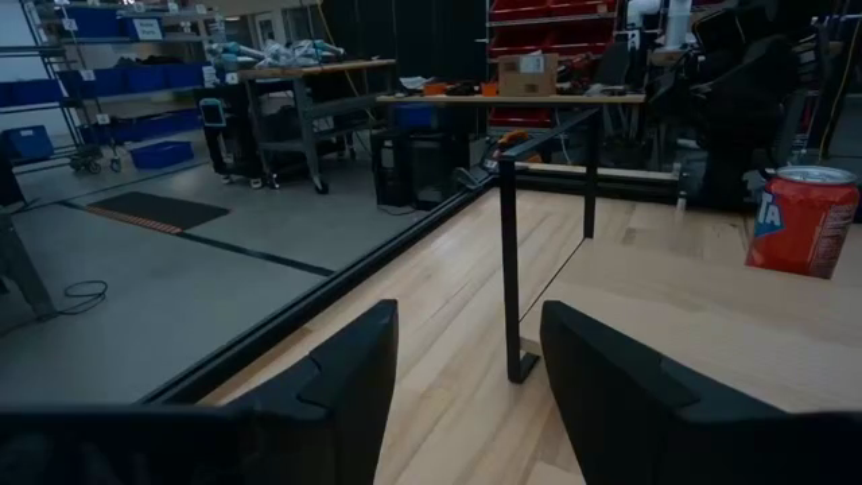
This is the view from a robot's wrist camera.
Prompt: Which way to the red can at (810, 204) from the tool tip, left or right?
A) left
B) right
Response: B

Prompt: Let me know the depth of the red can at (810, 204).
A) 14 inches
B) 21 inches
Response: A

